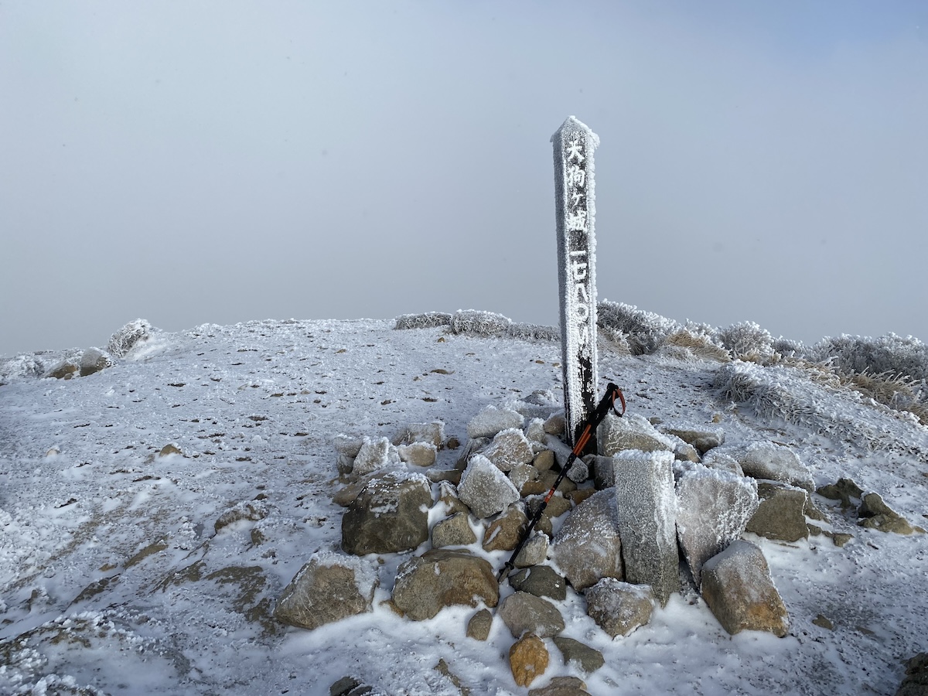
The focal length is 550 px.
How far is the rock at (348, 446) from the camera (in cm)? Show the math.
Endpoints: (332, 441), (360, 448)
Actual size ≈ 29.0 cm
Size in pixels = √((360 − 332)² + (448 − 441)²) = 29 px
Distance = focal length × actual size ÷ size in pixels = 550 × 29.0 ÷ 29 = 550.0 cm
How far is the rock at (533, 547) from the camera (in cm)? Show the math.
Endpoints: (542, 531), (518, 568)
Actual size ≈ 30.8 cm
Size in pixels = √((542 − 518)² + (568 − 531)²) = 44 px
Distance = focal length × actual size ÷ size in pixels = 550 × 30.8 ÷ 44 = 385.0 cm
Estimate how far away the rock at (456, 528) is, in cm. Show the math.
Endpoints: (431, 537), (476, 537)
Actual size ≈ 33.0 cm
Size in pixels = 476 − 431 = 45 px
Distance = focal length × actual size ÷ size in pixels = 550 × 33.0 ÷ 45 = 403.3 cm
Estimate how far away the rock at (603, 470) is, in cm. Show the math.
Endpoints: (600, 454), (603, 489)
Actual size ≈ 28.5 cm
Size in pixels = √((603 − 600)² + (489 − 454)²) = 35 px
Distance = focal length × actual size ÷ size in pixels = 550 × 28.5 ÷ 35 = 447.9 cm
